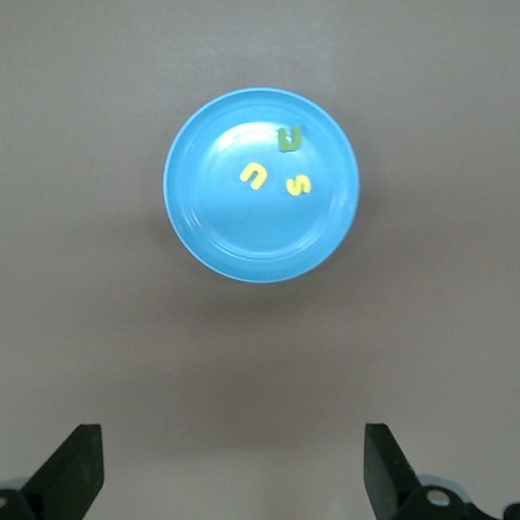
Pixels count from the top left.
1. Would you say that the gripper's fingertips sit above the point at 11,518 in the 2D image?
Yes.
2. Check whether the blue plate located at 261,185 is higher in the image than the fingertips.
Yes.
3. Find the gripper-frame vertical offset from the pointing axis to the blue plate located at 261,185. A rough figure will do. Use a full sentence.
In the tool frame, the vertical correction needed to align with the blue plate located at 261,185 is 12 cm up.
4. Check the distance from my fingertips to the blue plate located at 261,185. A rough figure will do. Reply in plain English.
Straight-line range from the fingertips to the blue plate located at 261,185: 34 cm.
